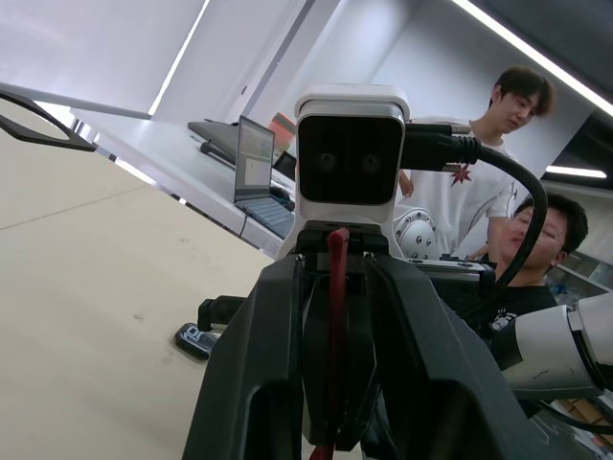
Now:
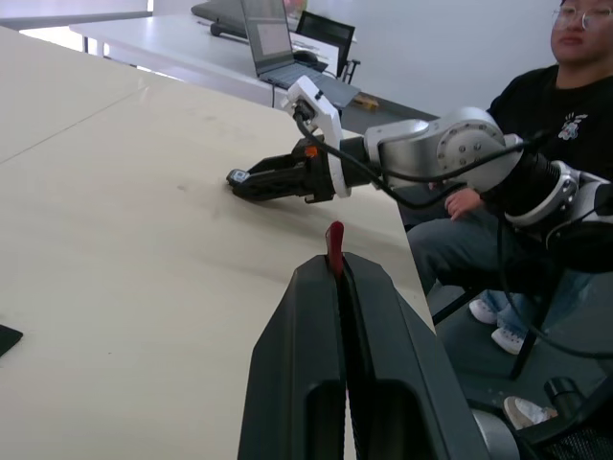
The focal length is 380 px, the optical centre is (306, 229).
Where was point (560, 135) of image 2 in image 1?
[493, 325]
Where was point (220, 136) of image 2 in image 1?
[189, 263]
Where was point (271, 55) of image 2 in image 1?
[251, 186]
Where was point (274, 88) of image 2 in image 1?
[247, 218]
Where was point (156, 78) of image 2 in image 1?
[137, 182]
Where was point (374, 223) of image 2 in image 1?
hidden
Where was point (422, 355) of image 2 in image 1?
on the gripper
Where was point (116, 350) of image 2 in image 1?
out of view
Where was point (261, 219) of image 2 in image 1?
hidden
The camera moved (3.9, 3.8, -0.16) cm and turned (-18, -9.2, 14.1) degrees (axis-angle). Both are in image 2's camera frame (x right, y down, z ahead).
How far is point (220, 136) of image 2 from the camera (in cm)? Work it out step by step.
Same point in image 1: (189, 263)
Lens distortion: small
Without the rotation = (189, 263) rotated by (18, 9.2, -14.1) degrees = (249, 164)
Parallax in x = 249 - 220 = 29 px
Pixels from centre = 249 - 306 = -57 px
Depth = (focal length * move right - pixels from centre * move ahead) / parallax = (380 * 3.9 - (-57) * (-0.16)) / 29 = (1482 - 9.12) / 29 = 1472.88 / 29 = 50.8 cm
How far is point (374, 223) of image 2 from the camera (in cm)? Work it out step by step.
Same point in image 1: hidden, so can't triangulate
Depth by eye ≈ 43.7 cm
